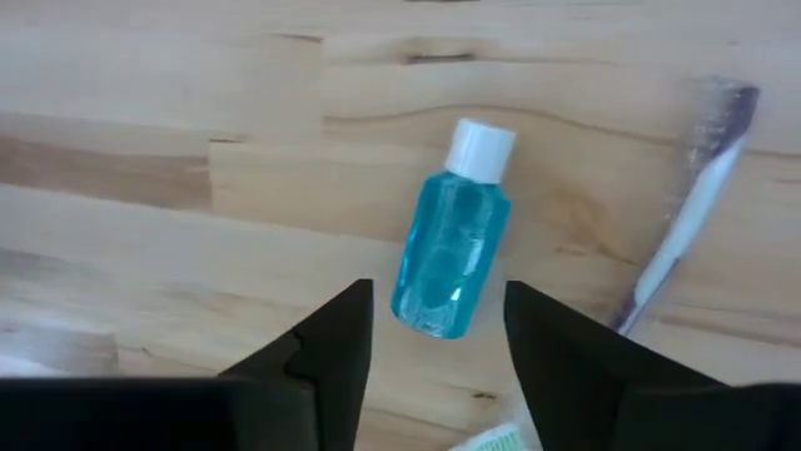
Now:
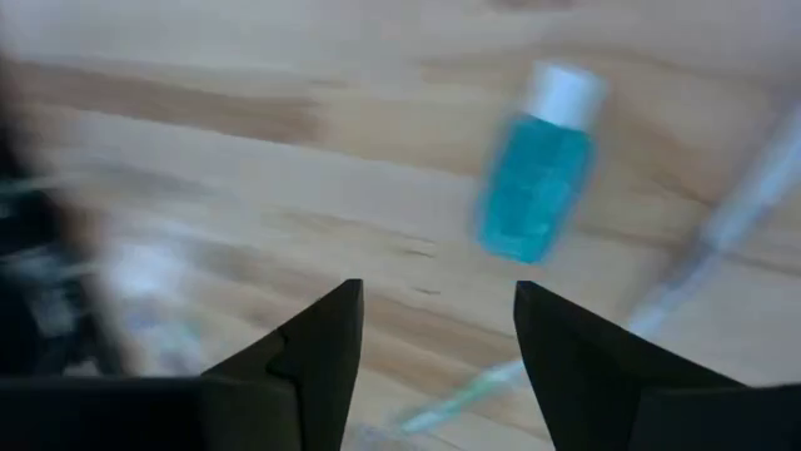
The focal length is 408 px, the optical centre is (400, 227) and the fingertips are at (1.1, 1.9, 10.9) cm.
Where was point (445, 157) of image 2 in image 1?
[351, 221]
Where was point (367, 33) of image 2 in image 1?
[267, 85]
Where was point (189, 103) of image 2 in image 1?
[60, 163]
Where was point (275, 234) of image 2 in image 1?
[158, 318]
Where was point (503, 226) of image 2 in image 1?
[422, 293]
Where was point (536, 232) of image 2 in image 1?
[454, 300]
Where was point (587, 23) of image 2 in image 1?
[494, 78]
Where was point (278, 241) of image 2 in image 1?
[161, 326]
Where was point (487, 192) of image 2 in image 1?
[399, 258]
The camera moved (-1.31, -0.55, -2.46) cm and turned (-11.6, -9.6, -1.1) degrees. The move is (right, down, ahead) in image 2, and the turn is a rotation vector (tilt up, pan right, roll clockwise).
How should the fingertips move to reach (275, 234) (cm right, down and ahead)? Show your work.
Same point in image 1: (158, 318)
Lens distortion: small, but the parallax is too slight for a reliable depth
Depth ≈ 29.9 cm
Right of the camera = (x - centre x) × depth / focal length = (275 - 400) × 29.9 / 408 = -9.2 cm
Down from the camera = (y - centre y) × depth / focal length = (234 - 227) × 29.9 / 408 = 0.5 cm
Offset = (right, down, depth) - fingertips = (-9.2, 0.5, 29.9) - (1.1, 1.9, 10.9) = (-10.3, -1.4, 19.0) cm
Would the fingertips close on that exact spot? no
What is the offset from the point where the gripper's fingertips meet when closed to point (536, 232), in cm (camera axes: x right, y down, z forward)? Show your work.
Same point in image 1: (454, 300)
Lens distortion: small
Without the rotation = (454, 300) rotated by (11.6, 9.6, 1.1) degrees = (524, 219)
Shift in y = 219 - 232 = -13 px
Pixels from centre = 219 - 227 = -8 px
Depth = (focal length × move down - pixels from centre × move ahead) / shift = (408 × (-0.55) - (-8) × (-2.46)) / (-13) = (-224.4 - 19.68) / (-13) = -244.08 / (-13) = 18.8 cm
Right of the camera = (x - centre x) × depth / focal length = (536 - 400) × 18.8 / 408 = 6.3 cm
Down from the camera = (y - centre y) × depth / focal length = (232 - 227) × 18.8 / 408 = 0.2 cm
Offset = (right, down, depth) - fingertips = (6.3, 0.2, 18.8) - (1.1, 1.9, 10.9) = (5.2, -1.7, 7.9) cm
Would the fingertips close on that exact spot? no
